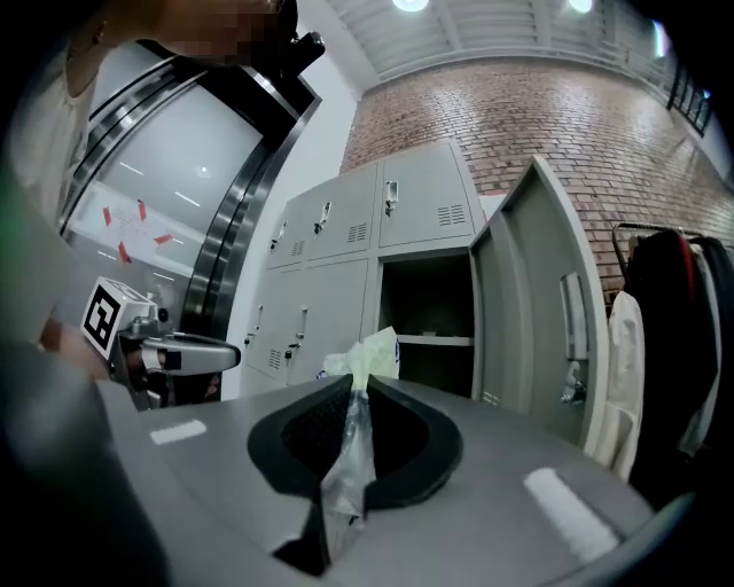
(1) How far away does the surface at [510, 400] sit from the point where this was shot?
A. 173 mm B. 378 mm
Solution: A. 173 mm
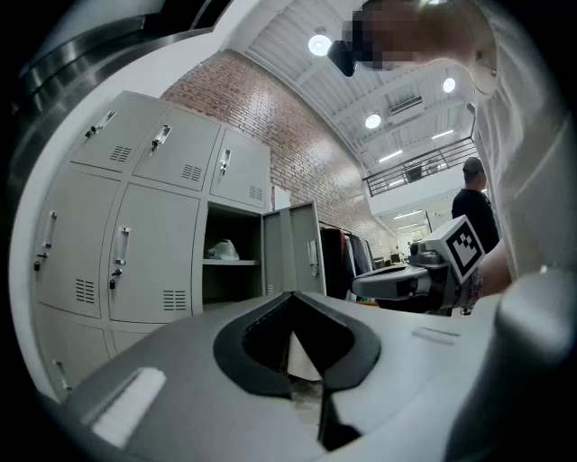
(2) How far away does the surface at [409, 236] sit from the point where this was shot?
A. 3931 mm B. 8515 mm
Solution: A. 3931 mm
